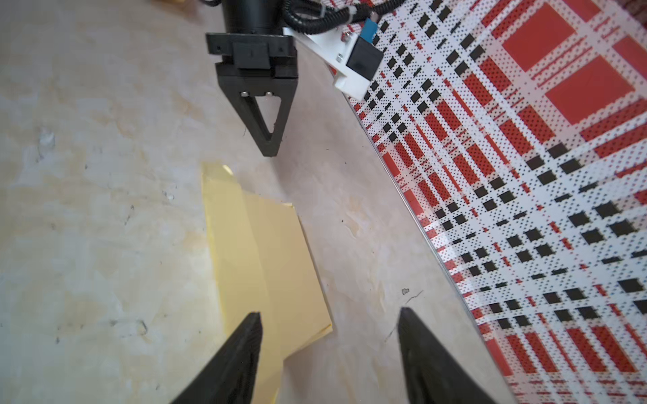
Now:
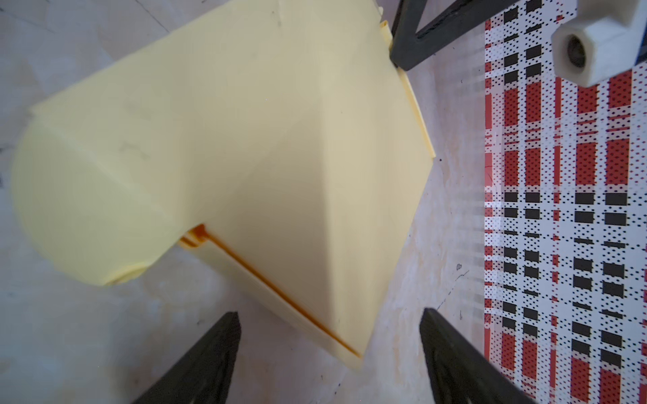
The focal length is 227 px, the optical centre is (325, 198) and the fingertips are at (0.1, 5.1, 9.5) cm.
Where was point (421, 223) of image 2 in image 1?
[337, 271]
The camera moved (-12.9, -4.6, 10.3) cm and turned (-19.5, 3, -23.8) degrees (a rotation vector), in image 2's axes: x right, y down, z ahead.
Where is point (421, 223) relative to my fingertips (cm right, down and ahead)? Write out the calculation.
Same point in image 1: (337, 271)
Lens distortion: small
With the camera's turn undone = (337, 271) rotated by (19.5, -3, 23.8) degrees = (311, 190)
Parallax in x = 311 - 421 = -110 px
Pixels from centre = 311 - 325 = -14 px
Depth = (focal length * move right - pixels from centre * move ahead) / parallax = (227 * (-12.9) - (-14) * 10.3) / (-110) = (-2928.3 - (-144.2)) / (-110) = -2784.1 / (-110) = 25.3 cm
Right of the camera ≈ 10.7 cm
Down from the camera ≈ 2.5 cm
Offset = (right, down, depth) - fingertips = (10.7, 2.5, 25.3) - (0.1, 5.1, 9.5) = (10.6, -2.6, 15.8) cm
Between the fingers? no
